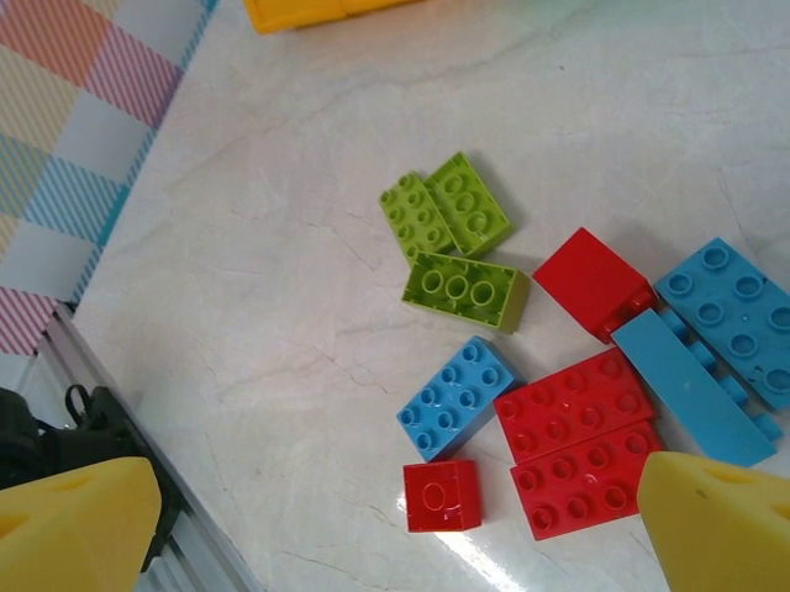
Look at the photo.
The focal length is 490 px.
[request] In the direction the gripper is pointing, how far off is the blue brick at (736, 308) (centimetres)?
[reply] 9.8 centimetres
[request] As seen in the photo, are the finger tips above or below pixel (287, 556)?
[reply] Above
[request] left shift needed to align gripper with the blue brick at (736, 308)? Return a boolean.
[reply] False
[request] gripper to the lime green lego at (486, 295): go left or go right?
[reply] Right
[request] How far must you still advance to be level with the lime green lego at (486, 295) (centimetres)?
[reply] 16.5 centimetres
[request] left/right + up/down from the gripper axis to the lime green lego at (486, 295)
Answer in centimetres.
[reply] Right: 5.0 centimetres; down: 4.1 centimetres
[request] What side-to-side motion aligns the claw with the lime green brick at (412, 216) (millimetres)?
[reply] Right: 12 millimetres
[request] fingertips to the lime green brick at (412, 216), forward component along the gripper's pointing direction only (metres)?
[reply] 0.229 metres
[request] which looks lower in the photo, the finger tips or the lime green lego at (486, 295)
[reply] The finger tips
